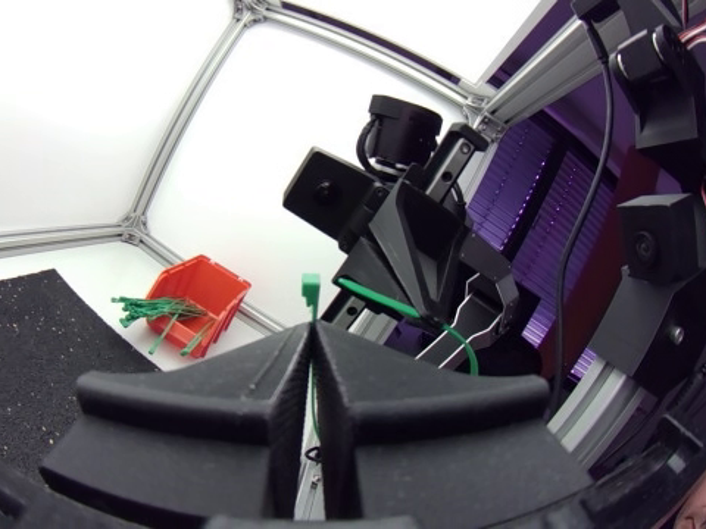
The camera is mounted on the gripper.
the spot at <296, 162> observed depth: 0.790 m
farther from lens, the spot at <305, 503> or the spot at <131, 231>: the spot at <131, 231>
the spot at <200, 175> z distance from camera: 0.804 m
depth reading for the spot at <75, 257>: 0.559 m
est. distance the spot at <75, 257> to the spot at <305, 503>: 0.680 m
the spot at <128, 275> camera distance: 0.655 m
